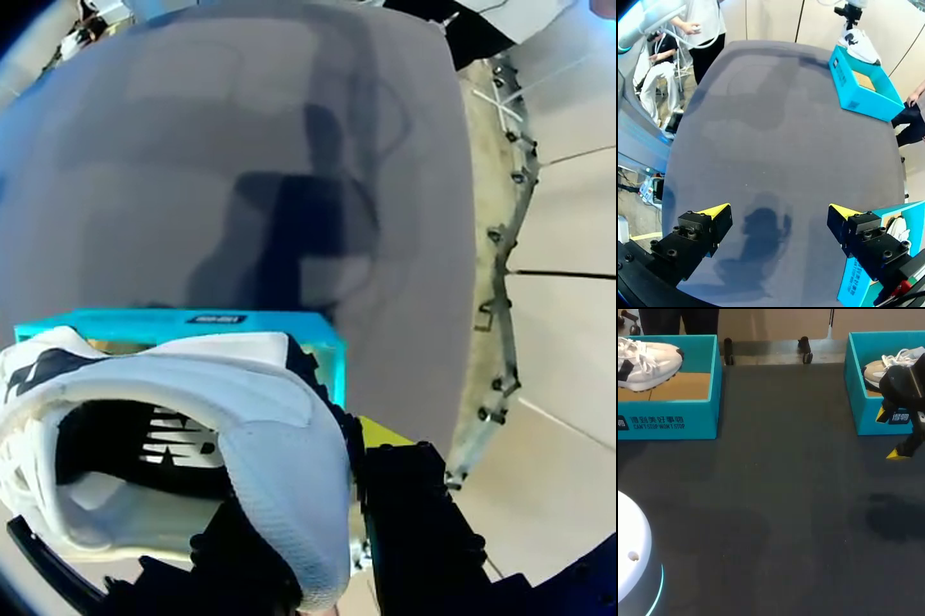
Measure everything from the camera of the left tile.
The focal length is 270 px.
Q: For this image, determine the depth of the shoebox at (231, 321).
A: 9.4 inches
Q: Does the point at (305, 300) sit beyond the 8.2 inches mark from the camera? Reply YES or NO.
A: YES
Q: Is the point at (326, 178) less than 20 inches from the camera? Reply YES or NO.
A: YES
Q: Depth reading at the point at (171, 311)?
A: 11.8 inches
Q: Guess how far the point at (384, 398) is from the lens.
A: 14.1 inches
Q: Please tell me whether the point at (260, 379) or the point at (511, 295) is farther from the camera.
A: the point at (511, 295)
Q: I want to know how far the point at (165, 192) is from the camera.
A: 11.9 inches
